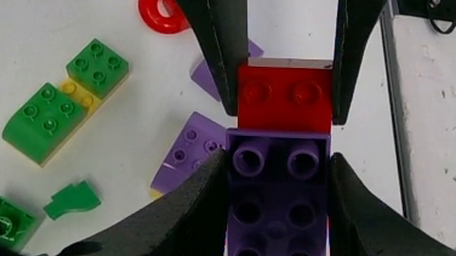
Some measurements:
Q: Hey, which is nearer the camera, the purple brick @ (x=198, y=77) or the green lego @ (x=1, y=222)?
A: the green lego
Q: Could you tell me the width of the small green brick @ (x=98, y=68)? A rough figure will do.
A: 34mm
